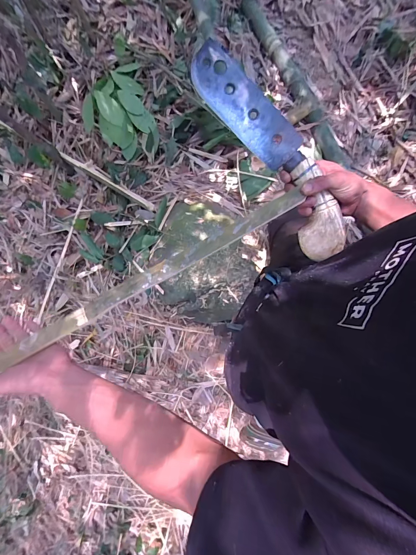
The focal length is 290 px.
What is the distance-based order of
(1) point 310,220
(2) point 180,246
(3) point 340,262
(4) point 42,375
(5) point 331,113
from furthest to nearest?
(5) point 331,113
(2) point 180,246
(1) point 310,220
(4) point 42,375
(3) point 340,262

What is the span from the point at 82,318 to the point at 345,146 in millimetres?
1413

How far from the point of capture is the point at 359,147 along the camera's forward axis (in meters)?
1.344

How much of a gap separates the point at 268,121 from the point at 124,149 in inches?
45.52

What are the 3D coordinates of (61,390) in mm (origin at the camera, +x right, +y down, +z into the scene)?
(-197, 152, 390)

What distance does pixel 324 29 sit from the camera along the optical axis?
56.33 inches

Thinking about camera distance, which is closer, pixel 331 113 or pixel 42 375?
pixel 42 375

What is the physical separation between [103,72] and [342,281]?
64.10 inches

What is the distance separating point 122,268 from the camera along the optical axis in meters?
1.314

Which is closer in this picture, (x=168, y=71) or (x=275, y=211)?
(x=275, y=211)

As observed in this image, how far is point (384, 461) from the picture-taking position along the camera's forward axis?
0.153m

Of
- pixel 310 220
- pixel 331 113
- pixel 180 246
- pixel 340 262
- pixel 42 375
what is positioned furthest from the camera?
pixel 331 113

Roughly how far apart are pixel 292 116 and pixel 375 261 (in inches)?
50.37

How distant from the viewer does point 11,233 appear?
1.523m

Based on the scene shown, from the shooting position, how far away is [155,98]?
1429 millimetres

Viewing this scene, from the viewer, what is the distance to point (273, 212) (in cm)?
43.4

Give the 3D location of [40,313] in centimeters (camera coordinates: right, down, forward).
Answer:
(-98.3, 21.1, 170.6)

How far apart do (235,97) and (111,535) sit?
6.065 ft

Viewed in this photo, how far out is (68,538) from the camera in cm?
148.0

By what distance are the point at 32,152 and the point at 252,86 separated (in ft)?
4.190

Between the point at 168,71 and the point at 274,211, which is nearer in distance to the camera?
the point at 274,211

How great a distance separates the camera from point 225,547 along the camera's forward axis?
22.1cm

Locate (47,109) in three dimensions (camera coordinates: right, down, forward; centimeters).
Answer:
(-75.9, -79.6, 137.1)
